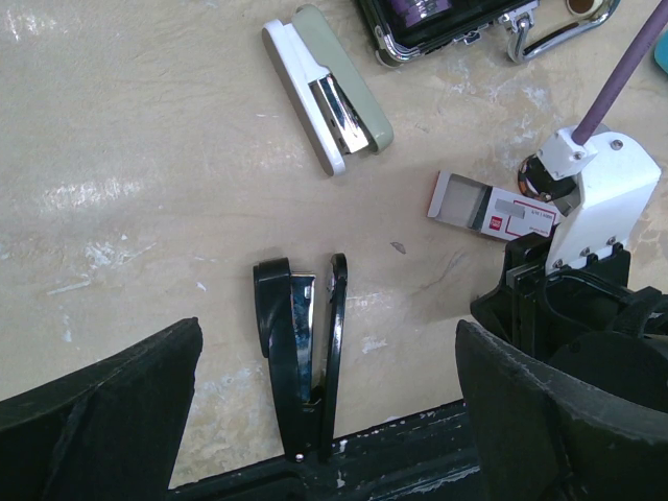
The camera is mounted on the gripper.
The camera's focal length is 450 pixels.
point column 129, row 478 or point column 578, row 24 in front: point column 129, row 478
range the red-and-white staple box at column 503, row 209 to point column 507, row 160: 4.3 centimeters
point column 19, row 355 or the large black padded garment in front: can't see any large black padded garment
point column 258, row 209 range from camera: 31.6 centimeters
